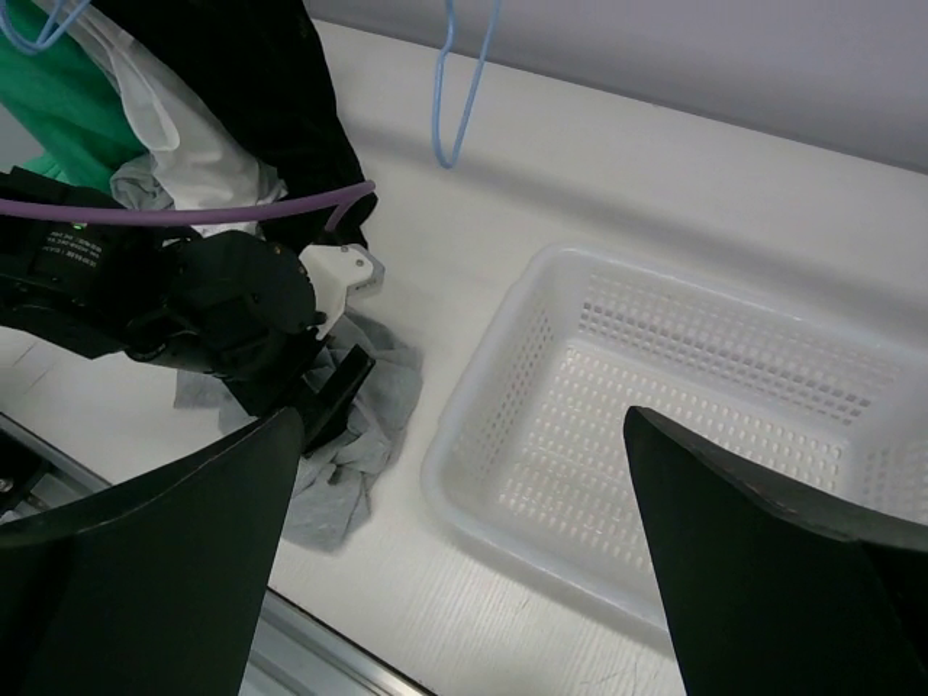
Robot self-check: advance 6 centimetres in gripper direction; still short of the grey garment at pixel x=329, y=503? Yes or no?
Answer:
Yes
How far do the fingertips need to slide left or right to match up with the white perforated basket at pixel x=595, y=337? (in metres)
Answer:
0.127 metres right
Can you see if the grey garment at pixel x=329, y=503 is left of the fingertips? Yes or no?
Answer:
Yes
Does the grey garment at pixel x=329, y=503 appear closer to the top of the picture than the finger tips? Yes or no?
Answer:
No
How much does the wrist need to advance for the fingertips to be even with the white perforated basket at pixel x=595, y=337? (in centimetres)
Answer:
Approximately 28.2 centimetres
